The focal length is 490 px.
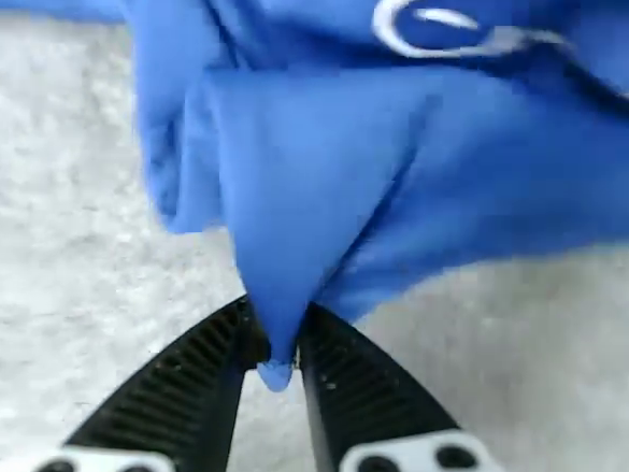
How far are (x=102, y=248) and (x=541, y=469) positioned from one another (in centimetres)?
20.0

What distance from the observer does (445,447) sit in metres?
0.078

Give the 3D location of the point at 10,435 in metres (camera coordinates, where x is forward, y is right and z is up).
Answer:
(0.186, -0.118, -0.078)

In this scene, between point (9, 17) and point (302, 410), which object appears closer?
point (9, 17)

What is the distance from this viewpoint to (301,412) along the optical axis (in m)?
0.188

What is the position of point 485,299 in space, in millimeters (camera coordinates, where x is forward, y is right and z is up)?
(176, 60, -22)

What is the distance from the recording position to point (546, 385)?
19.6cm

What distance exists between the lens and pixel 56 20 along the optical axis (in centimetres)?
12.5

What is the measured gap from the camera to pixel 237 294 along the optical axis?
6.59 inches

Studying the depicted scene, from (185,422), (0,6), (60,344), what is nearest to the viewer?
(185,422)

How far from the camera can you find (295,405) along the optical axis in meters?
0.187

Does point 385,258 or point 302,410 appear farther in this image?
point 302,410

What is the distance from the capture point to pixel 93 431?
8.1 cm

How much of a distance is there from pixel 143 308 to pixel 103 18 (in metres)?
0.093

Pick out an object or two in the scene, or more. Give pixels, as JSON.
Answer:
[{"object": "blue shirt", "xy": [391, 168]}]

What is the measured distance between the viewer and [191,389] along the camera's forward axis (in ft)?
0.302

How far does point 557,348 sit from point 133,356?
15.6cm

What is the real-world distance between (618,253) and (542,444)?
0.090 m
